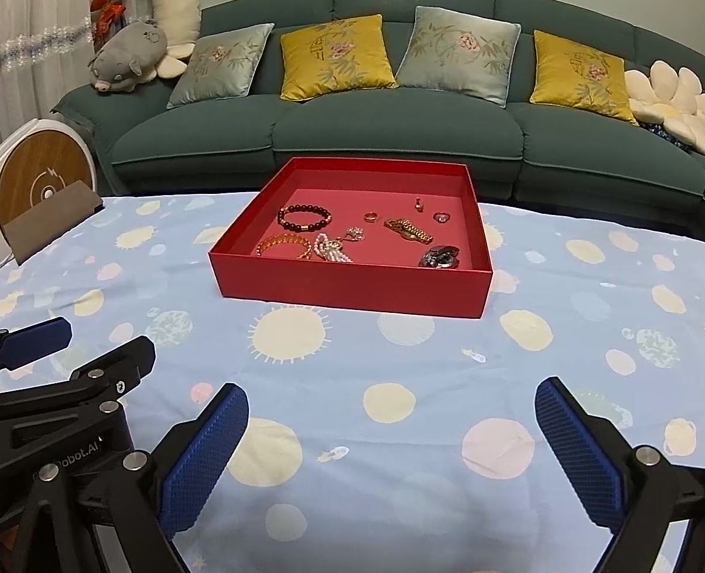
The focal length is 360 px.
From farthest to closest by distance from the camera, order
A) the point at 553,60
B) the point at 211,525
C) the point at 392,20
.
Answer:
the point at 392,20 > the point at 553,60 > the point at 211,525

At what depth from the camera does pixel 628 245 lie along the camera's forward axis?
1.184ft

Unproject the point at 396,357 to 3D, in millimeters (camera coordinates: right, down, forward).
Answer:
(32, 53, 264)

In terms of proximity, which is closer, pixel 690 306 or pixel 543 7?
pixel 690 306

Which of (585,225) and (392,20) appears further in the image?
(392,20)

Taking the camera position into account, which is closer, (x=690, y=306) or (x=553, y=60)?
(x=690, y=306)

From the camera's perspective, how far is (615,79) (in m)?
0.919

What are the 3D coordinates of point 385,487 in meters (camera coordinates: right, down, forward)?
(0.017, 0.117, 0.187)

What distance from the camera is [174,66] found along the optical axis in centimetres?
125.1

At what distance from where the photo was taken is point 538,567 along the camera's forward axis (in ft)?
0.433

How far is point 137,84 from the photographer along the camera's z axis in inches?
44.05

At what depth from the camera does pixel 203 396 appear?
0.242m

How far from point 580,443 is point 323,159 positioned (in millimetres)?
459

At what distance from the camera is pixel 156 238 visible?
0.426 meters

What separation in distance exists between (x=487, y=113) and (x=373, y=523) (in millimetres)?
1043

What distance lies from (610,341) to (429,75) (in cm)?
117.7

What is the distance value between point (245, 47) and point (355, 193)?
3.879 feet

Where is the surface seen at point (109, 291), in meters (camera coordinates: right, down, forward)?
(-0.280, 0.007, 0.345)

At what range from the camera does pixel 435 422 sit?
0.218m

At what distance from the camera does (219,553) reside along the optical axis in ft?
0.503

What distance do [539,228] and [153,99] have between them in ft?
5.075

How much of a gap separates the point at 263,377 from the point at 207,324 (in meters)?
0.083

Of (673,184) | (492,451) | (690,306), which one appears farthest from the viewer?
(673,184)
